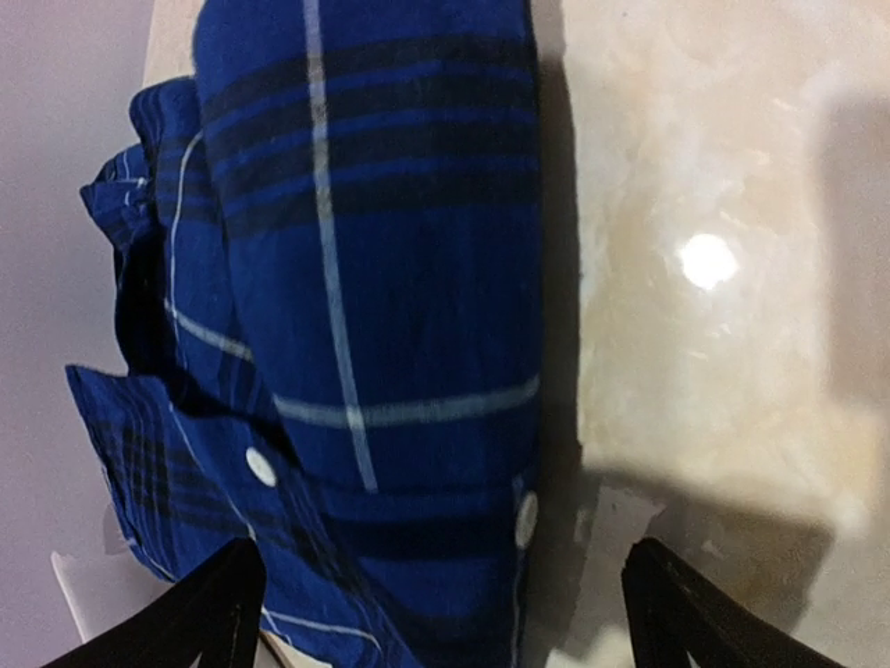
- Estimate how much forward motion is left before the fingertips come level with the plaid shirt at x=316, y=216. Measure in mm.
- Still 19 mm.
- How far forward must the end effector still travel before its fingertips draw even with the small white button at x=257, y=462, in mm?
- 37 mm more.
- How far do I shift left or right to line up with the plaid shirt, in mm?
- 23 mm to the left to line up with the plaid shirt.
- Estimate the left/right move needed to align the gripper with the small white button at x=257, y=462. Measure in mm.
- Best guess: 54 mm to the left.
